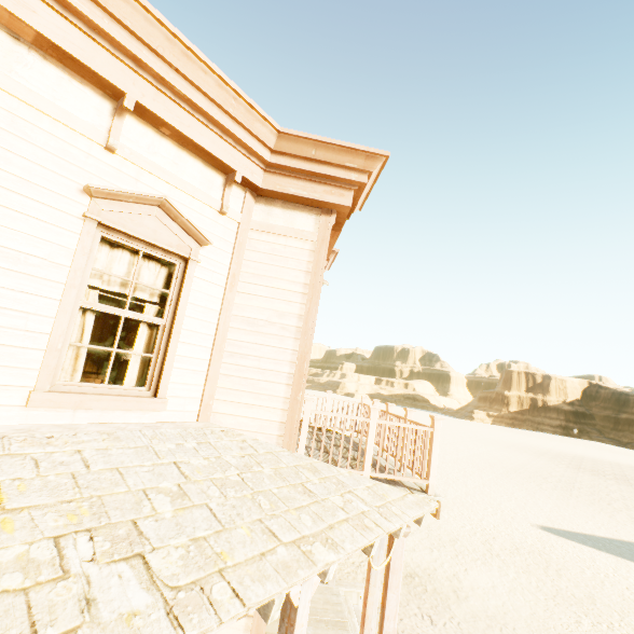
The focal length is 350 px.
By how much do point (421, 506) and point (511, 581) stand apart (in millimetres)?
8609

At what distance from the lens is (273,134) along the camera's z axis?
15.1 feet

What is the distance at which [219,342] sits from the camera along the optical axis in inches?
179

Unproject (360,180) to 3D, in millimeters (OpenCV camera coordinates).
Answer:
(612, -1928, 4860)

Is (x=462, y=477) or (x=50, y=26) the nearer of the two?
(x=50, y=26)

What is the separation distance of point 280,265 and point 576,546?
54.6ft

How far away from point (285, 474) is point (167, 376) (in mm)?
1750

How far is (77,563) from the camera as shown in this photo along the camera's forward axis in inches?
77.3

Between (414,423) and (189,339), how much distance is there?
372 cm

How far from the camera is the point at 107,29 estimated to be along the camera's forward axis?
3.16 metres

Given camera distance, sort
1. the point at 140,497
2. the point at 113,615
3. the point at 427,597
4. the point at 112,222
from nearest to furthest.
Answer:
1. the point at 113,615
2. the point at 140,497
3. the point at 112,222
4. the point at 427,597

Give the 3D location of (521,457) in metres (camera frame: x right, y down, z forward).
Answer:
(21.48, 14.78, 36.39)

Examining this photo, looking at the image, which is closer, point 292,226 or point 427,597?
point 292,226

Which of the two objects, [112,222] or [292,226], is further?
[292,226]

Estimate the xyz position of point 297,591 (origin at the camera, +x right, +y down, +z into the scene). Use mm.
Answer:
(-169, 2298, 2902)

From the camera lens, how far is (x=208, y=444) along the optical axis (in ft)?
12.7

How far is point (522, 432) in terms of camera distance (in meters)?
72.9

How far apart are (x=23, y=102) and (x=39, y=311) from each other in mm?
1811

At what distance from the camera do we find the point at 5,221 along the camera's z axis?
9.56ft

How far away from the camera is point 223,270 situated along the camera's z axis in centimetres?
463

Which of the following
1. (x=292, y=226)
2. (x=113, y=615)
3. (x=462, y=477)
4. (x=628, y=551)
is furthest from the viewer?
(x=462, y=477)

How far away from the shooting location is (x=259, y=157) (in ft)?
15.4

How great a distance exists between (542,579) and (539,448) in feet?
159
